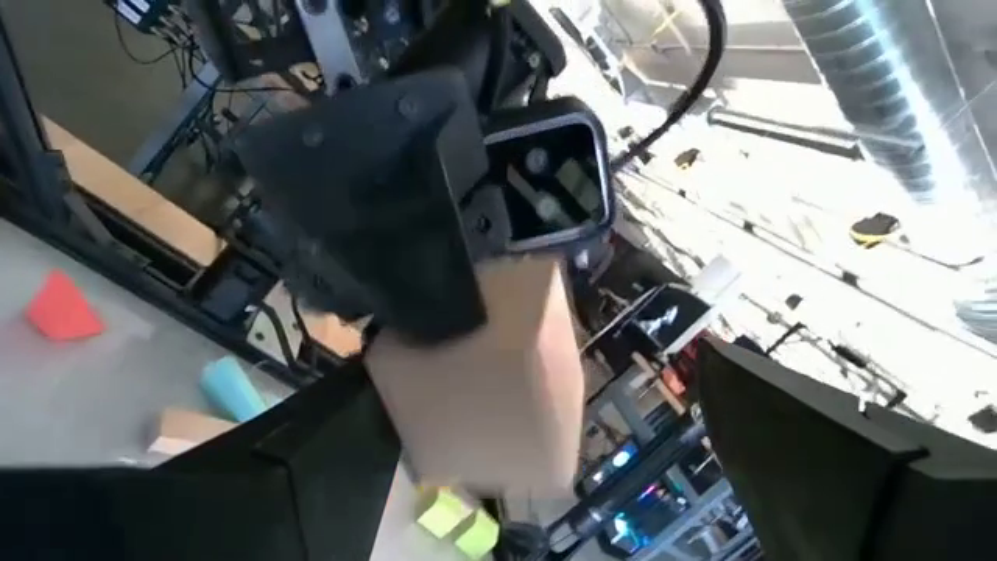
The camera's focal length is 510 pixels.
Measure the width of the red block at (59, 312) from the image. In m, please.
0.036 meters
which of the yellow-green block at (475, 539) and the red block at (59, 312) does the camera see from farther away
the yellow-green block
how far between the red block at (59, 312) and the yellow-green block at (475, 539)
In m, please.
0.395 meters
